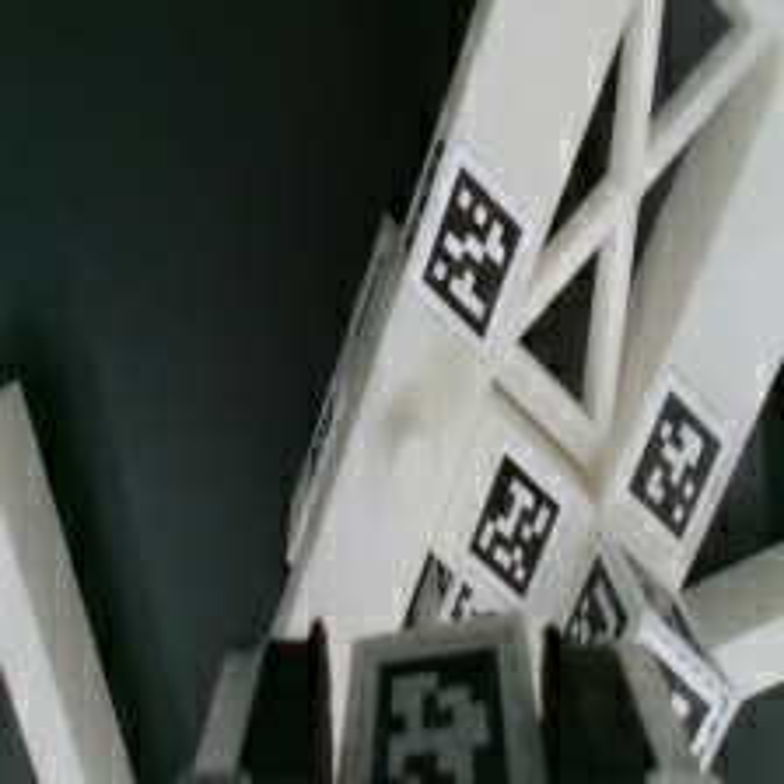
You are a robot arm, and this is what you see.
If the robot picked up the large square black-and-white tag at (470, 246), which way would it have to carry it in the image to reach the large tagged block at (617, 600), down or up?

down

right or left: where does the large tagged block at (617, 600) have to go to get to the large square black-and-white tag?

left

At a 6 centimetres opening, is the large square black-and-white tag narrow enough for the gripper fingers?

Yes

